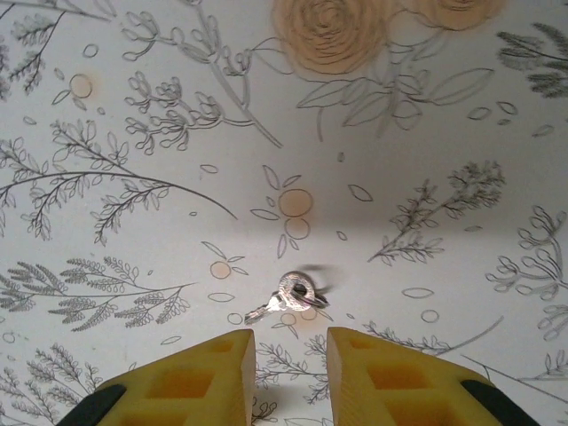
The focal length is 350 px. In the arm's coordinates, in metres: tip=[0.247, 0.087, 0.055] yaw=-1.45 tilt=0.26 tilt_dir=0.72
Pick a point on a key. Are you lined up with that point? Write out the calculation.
Key: pixel (288, 297)
Where the gripper would land: (306, 277)
Gap right in the picture: about -0.007 m
Gap up in the picture: about -0.009 m
Picture right, in the arm's axes = (cos(yaw), sin(yaw)) = (cos(-1.45), sin(-1.45)) = (0.121, -0.993)
Picture up, in the arm's axes = (-sin(yaw), cos(yaw)) = (0.993, 0.121)
Move = gap right * picture right + gap up * picture up = -0.007 * (0.121, -0.993) + (-0.009) * (0.993, 0.121) = (-0.010, 0.006) m
Target = tip + move = (0.247, 0.087) + (-0.010, 0.006) = (0.237, 0.093) m
Distance to move = sqrt((-0.010)^2 + 0.006^2) = 0.012 m
Lined up (within 0.02 m)? 0.012 < 0.02, so yes
